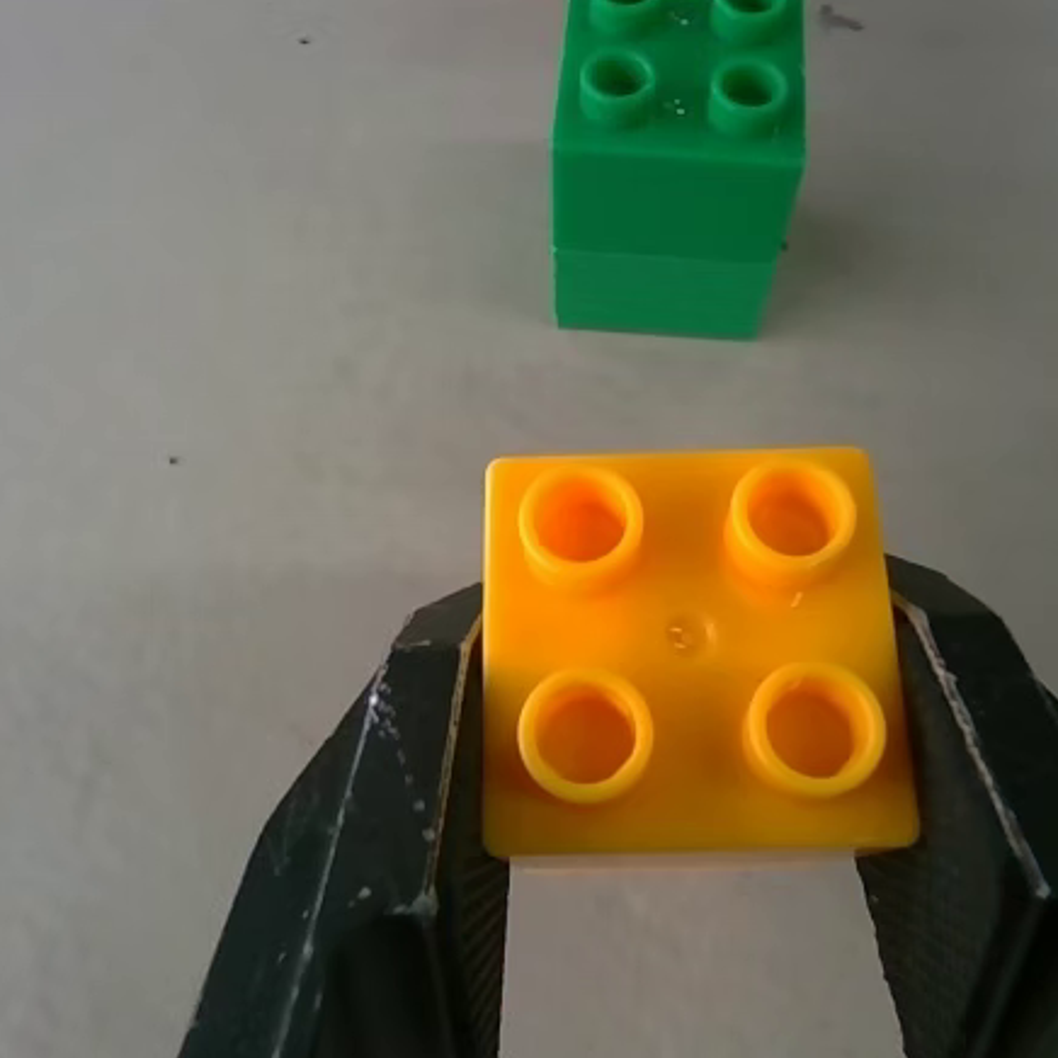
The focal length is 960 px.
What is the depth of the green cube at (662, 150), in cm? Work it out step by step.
Actual size ≈ 3.0 cm
Opposite edges: (551, 145), (805, 157)
Size in the image = √((805 - 551)² + (157 - 145)²) = 254 px
Depth = focal length · actual size / size in the image = 960 · 3.0 / 254 = 11.3 cm
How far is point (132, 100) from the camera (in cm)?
16.2
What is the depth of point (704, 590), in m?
0.08
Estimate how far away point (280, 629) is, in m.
0.13
